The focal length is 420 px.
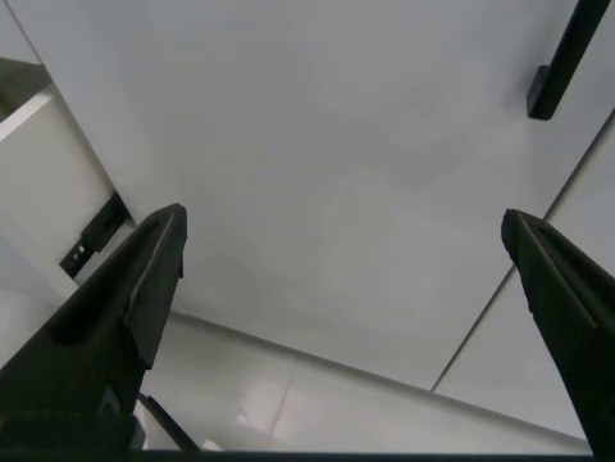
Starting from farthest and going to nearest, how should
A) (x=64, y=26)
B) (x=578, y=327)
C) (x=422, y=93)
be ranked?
(x=64, y=26), (x=422, y=93), (x=578, y=327)

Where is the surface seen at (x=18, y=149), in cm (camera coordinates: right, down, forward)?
(-25.1, -7.1, 36.8)

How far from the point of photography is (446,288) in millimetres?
373

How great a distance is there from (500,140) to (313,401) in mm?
511

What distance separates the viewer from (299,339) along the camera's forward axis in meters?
0.587

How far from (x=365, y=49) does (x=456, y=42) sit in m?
0.051

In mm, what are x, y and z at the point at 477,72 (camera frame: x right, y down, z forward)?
(94, -87, 228)

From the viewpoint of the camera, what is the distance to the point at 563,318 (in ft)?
0.304

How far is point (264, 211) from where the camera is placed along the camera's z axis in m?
0.404

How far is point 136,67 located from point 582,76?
300mm

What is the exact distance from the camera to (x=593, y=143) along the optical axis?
233 millimetres

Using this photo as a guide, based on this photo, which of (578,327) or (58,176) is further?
(58,176)

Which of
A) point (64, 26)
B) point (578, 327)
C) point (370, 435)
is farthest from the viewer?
point (370, 435)

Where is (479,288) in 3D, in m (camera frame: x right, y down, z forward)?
(0.147, 0.049, 0.353)

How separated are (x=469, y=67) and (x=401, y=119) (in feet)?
0.176

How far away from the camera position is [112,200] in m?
0.491

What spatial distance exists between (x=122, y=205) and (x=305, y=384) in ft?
1.237

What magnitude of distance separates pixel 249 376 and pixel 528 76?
588 millimetres

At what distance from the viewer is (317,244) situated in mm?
410

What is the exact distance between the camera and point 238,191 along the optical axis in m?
0.397

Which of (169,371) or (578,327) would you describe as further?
(169,371)

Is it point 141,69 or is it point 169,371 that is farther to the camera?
point 169,371

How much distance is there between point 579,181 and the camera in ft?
0.840
